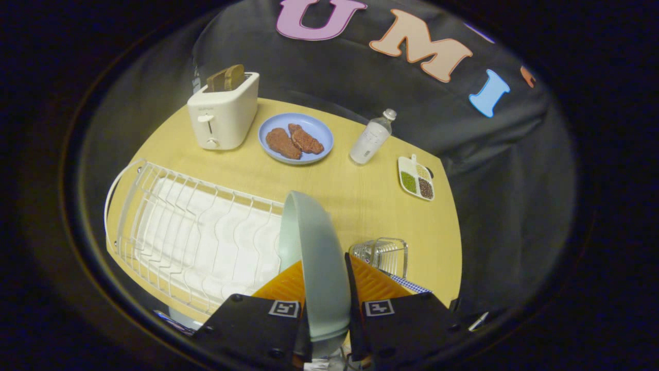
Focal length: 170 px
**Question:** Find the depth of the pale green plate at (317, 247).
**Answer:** 9.7 cm.

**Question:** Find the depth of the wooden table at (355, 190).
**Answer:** 41.9 cm.

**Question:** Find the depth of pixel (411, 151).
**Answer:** 61.2 cm.

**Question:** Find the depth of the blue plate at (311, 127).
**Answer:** 46.8 cm.

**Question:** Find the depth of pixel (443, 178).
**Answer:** 62.3 cm.

